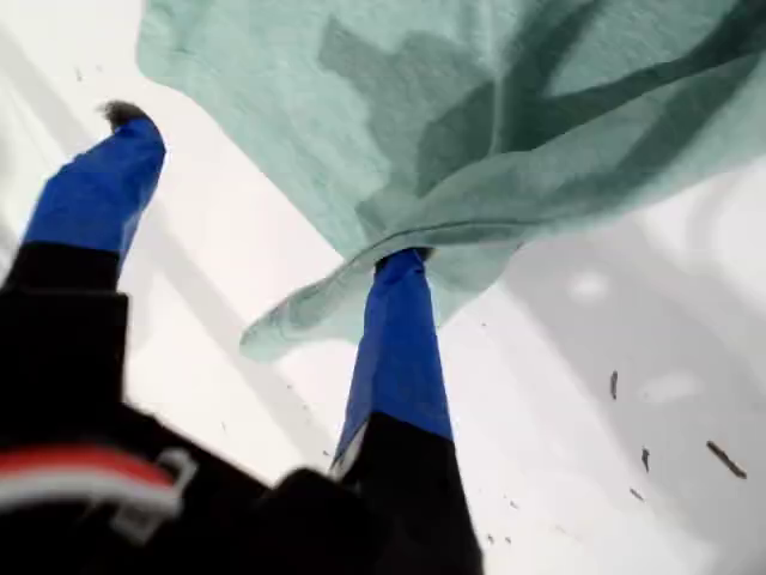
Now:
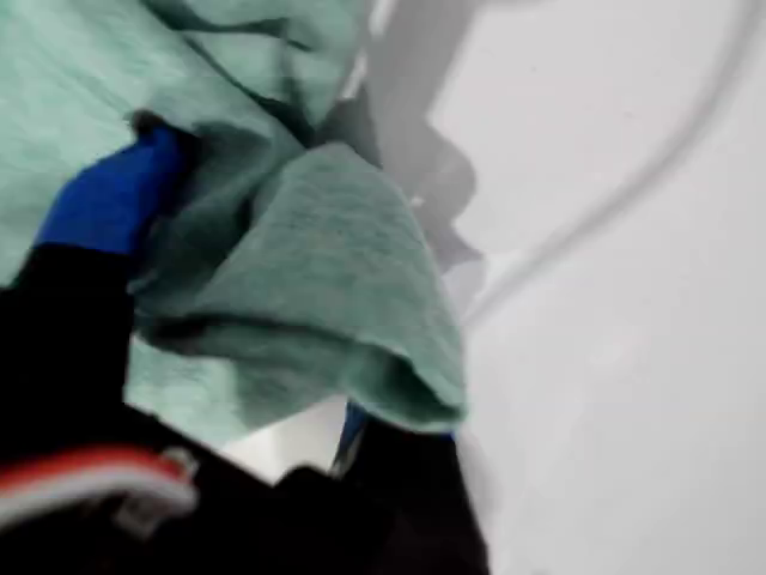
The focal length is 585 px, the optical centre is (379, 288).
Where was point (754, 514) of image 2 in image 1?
out of view
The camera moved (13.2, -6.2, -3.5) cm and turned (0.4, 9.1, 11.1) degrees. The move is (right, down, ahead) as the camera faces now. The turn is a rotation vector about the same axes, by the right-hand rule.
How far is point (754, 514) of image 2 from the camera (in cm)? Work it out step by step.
Match in image 1: out of view, so can't triangulate
Depth ≈ 18.7 cm
